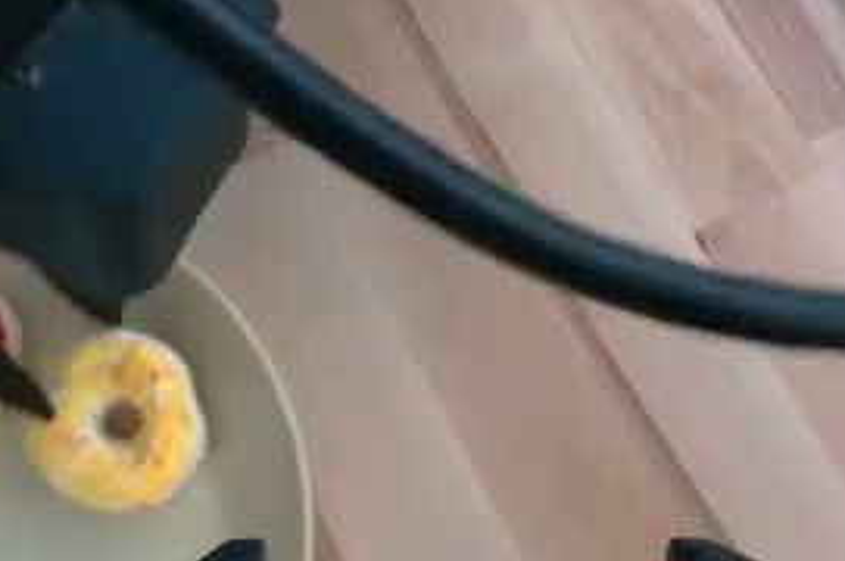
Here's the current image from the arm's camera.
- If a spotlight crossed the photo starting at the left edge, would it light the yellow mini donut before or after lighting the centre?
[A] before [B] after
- [A] before
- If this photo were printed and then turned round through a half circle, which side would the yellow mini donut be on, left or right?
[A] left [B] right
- [B] right
